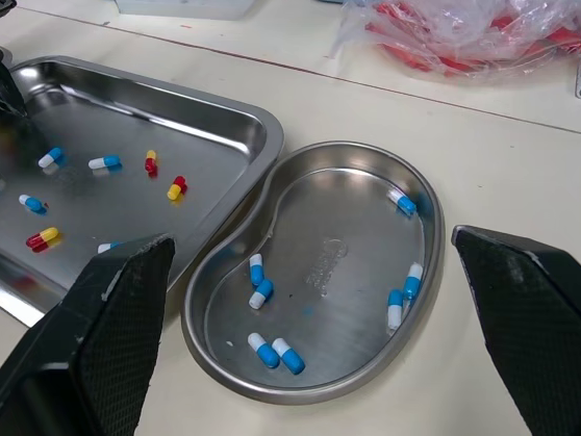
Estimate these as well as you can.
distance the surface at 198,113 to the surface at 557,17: 28.1 cm
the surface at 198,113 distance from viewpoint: 33.2 cm
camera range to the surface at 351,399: 18.9 cm
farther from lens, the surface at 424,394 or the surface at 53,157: The surface at 53,157
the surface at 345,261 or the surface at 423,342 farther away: The surface at 345,261
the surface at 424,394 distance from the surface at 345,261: 8.2 cm
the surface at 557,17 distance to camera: 30.3 cm
